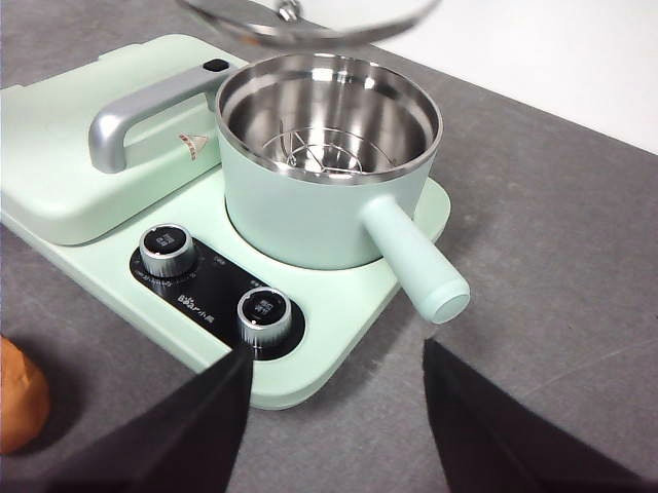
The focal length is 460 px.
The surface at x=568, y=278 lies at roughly 431mm from the camera.
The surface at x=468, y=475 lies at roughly 92mm from the camera.
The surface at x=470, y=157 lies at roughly 553mm from the camera.
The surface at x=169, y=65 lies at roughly 445mm from the camera.
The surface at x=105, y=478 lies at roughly 67mm from the camera.
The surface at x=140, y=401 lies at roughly 311mm from the camera.
